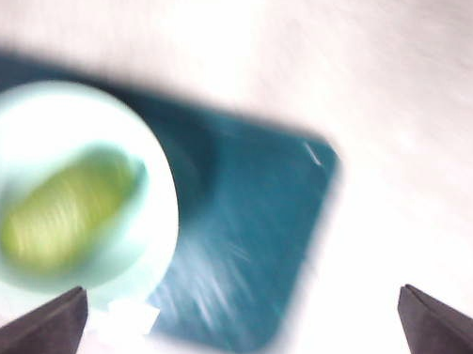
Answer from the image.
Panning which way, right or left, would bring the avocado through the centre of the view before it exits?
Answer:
Left.
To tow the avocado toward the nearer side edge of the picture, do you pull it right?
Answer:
No.
